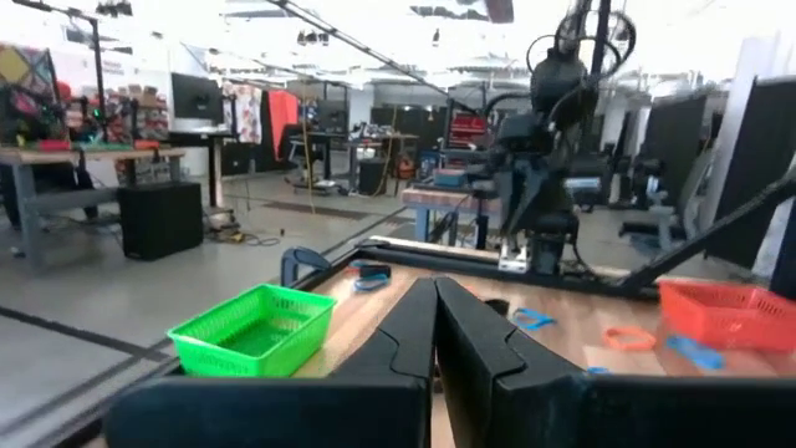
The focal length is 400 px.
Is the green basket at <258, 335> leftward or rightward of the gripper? left
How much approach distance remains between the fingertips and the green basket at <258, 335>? 322 mm
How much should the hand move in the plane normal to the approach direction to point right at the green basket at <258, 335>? left 187 mm, down 238 mm
